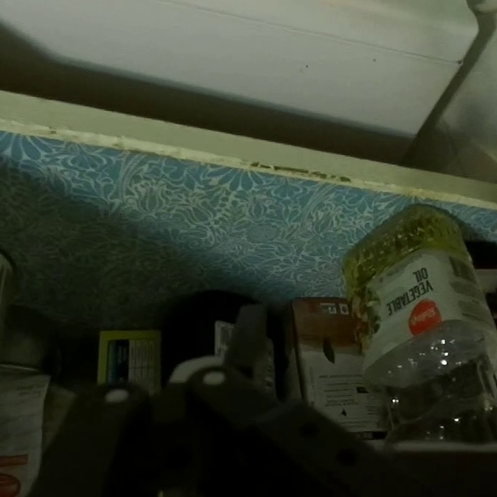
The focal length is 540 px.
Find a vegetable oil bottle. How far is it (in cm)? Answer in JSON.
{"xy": [429, 338], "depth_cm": 30.5}
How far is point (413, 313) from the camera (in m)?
0.318
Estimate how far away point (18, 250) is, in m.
0.333
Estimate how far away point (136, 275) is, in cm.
37.5
